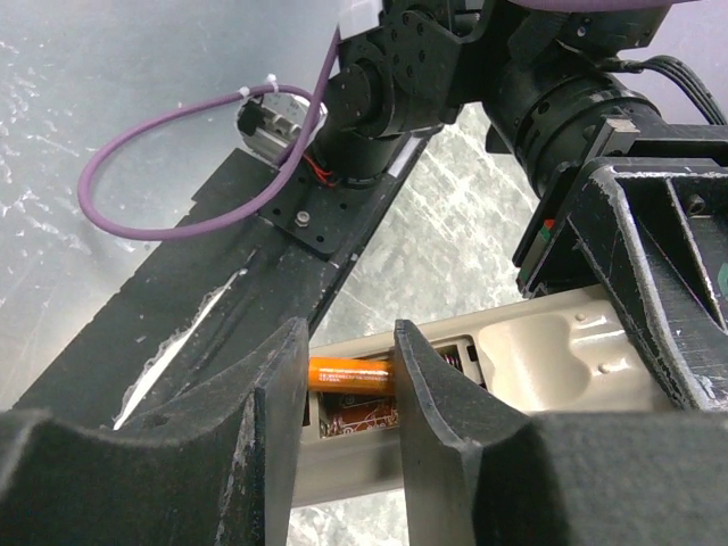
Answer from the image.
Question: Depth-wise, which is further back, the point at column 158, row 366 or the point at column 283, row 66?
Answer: The point at column 283, row 66.

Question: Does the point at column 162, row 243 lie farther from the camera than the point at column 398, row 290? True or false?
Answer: False.

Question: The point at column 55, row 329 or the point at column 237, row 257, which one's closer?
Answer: The point at column 55, row 329.

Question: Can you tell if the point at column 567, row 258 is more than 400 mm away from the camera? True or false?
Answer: False.

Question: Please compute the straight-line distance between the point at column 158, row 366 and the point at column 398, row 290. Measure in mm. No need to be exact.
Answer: 188 mm.

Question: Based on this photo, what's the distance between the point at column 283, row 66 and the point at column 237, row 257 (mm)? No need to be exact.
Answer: 215 mm.

